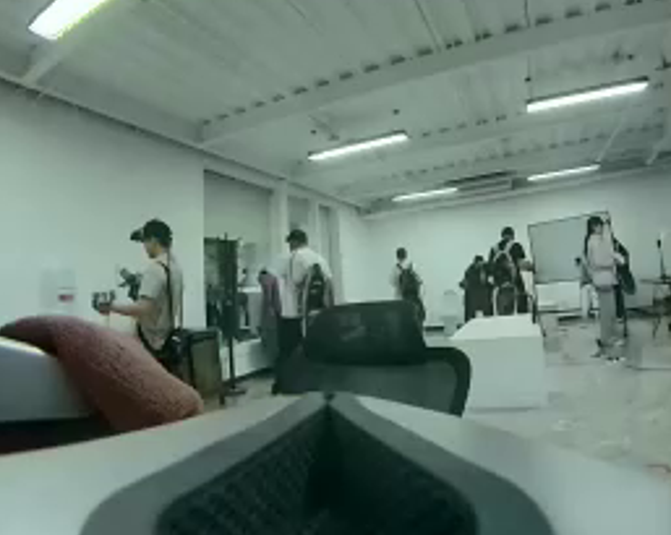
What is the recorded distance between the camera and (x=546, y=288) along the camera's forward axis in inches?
203.59

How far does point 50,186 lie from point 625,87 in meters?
5.195

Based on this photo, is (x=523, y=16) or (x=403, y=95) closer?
(x=523, y=16)

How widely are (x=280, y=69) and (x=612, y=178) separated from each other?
4684 millimetres

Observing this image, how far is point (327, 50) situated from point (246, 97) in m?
1.093

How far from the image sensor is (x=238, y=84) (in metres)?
3.291

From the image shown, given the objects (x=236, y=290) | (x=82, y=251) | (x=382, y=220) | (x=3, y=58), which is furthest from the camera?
(x=382, y=220)

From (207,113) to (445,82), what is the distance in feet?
8.147

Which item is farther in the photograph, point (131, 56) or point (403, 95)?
point (403, 95)

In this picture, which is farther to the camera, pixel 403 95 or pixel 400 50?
pixel 403 95

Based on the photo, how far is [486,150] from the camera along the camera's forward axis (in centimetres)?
497.8

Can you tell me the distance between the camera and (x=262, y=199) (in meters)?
5.544

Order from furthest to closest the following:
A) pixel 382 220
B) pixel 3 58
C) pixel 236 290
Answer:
pixel 382 220
pixel 236 290
pixel 3 58

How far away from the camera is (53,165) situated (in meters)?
2.859

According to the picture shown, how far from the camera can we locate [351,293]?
5823 mm

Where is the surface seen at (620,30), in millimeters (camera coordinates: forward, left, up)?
(2221, -2169, 1708)

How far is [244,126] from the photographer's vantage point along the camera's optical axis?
3817 mm

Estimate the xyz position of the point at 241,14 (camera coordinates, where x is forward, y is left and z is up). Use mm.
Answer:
(2318, 662, 1722)

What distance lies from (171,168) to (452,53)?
3.105 metres

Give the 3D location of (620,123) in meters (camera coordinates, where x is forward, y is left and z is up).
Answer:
(4.247, -3.756, 1.761)

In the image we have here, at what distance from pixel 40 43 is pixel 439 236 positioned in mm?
5201

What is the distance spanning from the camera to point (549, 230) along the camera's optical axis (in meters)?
5.001

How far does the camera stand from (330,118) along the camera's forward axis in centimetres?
421.7
